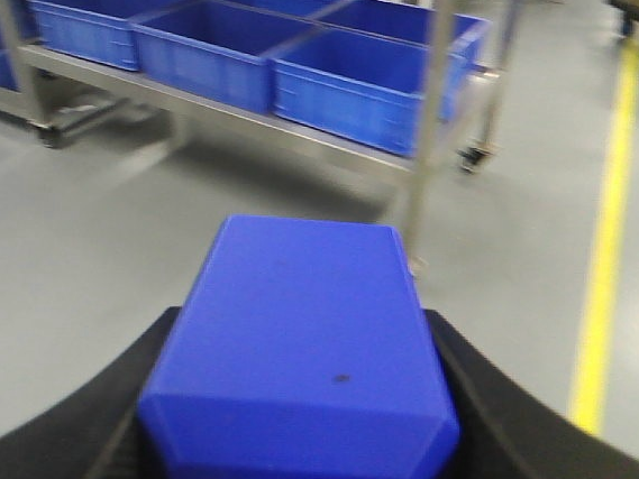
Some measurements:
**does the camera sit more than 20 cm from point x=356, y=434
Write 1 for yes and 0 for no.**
0

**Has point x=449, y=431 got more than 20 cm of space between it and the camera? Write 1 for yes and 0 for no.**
0

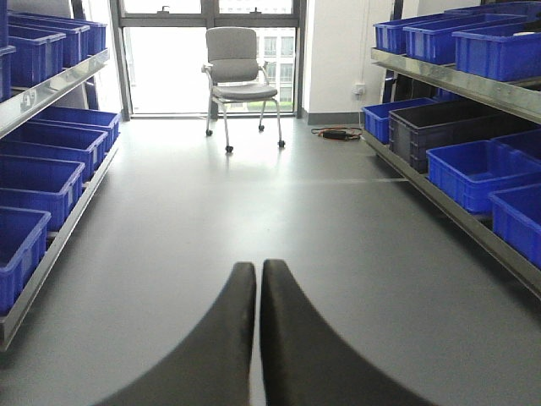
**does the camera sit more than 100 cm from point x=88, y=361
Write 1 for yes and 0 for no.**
1

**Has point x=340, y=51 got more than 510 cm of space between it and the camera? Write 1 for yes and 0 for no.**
0

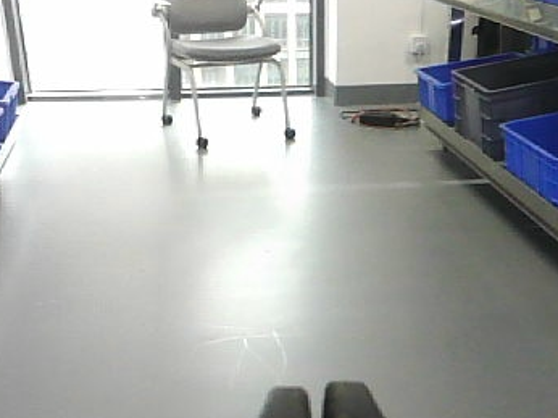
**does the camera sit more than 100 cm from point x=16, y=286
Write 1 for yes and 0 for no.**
1

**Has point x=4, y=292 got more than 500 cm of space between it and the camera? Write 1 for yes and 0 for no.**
0

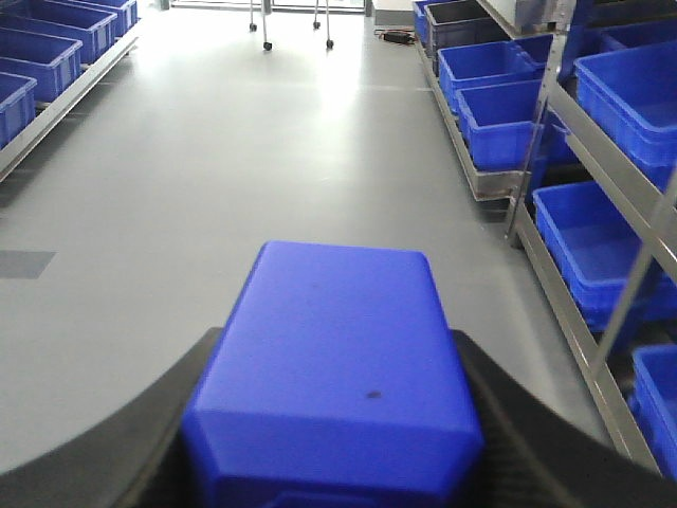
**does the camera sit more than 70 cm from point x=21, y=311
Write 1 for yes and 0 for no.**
1

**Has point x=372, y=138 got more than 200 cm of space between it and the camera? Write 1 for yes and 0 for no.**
1

